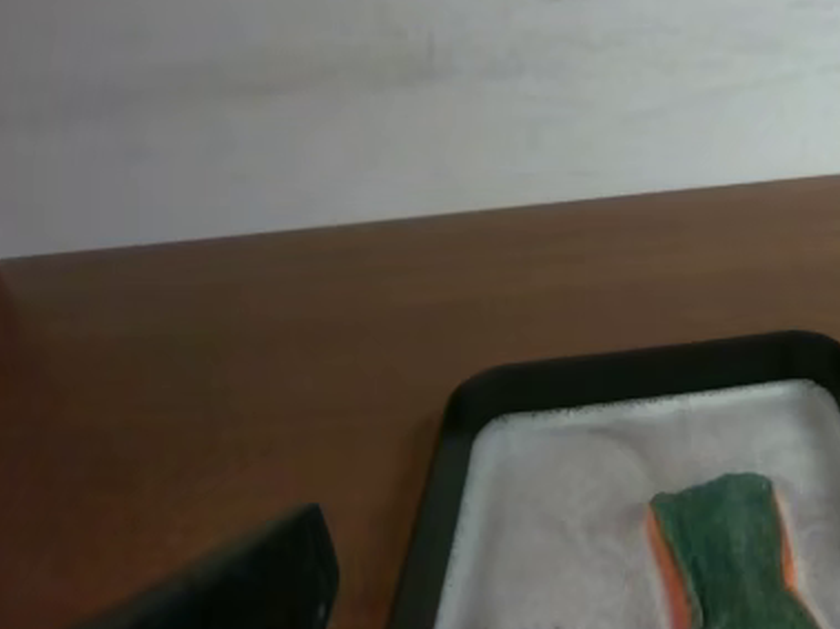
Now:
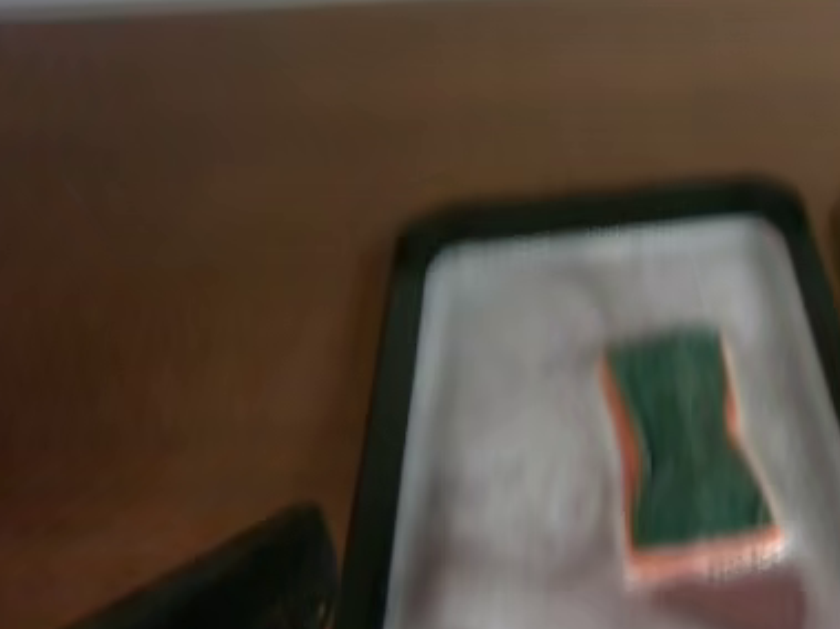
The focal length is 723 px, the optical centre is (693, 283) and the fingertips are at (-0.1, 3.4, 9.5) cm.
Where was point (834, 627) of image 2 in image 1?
out of view
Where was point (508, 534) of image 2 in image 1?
out of view
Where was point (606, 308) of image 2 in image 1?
[653, 467]
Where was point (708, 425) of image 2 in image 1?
[765, 575]
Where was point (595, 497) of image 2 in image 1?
out of view
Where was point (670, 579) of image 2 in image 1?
out of view
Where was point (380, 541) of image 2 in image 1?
out of view
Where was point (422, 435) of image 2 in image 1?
[456, 601]
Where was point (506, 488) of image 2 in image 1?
out of view
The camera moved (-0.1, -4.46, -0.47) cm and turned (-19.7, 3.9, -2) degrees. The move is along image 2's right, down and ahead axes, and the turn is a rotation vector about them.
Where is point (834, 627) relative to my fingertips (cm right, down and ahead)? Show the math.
Same point in image 1: out of view, so can't triangulate
Depth by eye ≈ 24.7 cm
Right of the camera ≈ 4.9 cm
Down from the camera ≈ 11.9 cm
Offset = (right, down, depth) − fingertips = (4.9, 11.9, 24.7) − (-0.1, 3.4, 9.5) = (5.0, 8.5, 15.2) cm
Between the fingers? no
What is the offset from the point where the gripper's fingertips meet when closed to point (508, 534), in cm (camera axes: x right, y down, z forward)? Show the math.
Same point in image 1: out of view, so can't triangulate
Depth by eye ≈ 26.8 cm
Right of the camera = (x − centre x) × depth / focal length = (508 − 693) × 26.8 / 723 = -6.9 cm
Down from the camera = (y − centre y) × depth / focal length = (534 − 283) × 26.8 / 723 = 9.3 cm
Offset = (right, down, depth) − fingertips = (-6.9, 9.3, 26.8) − (-0.1, 3.4, 9.5) = (-6.8, 5.9, 17.3) cm
Between the fingers? no
